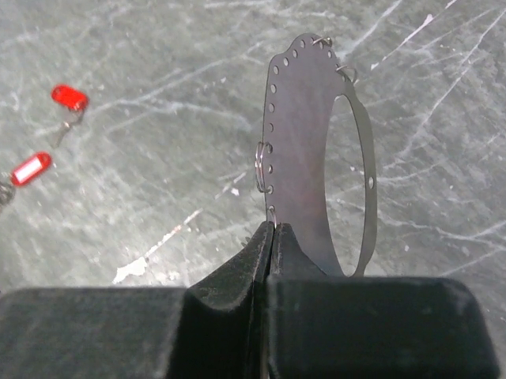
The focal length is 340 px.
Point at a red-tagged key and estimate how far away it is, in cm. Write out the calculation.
Pixel: (38, 162)
Edge pixels: (12, 183), (49, 154)
Apparent span = √((49 − 12)² + (183 − 154)²) = 47 px
Physical span ≈ 5.1 cm
Depth = focal length × physical span / apparent span = 340 × 5.1 / 47 = 36.9 cm
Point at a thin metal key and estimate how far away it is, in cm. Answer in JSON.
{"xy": [3, 193], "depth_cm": 37.7}
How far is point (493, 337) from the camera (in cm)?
30.5
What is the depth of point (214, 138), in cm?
36.9
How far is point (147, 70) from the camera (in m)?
0.39
